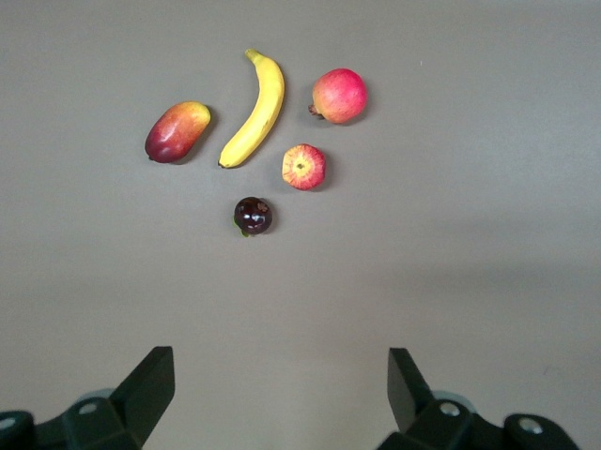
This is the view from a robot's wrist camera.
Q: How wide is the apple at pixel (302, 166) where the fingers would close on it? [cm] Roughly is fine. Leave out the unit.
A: 6
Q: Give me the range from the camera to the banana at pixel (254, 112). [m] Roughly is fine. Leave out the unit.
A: 0.56
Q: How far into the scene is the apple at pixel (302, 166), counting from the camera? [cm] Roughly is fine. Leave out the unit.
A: 53
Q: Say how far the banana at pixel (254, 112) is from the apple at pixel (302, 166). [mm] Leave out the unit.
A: 116
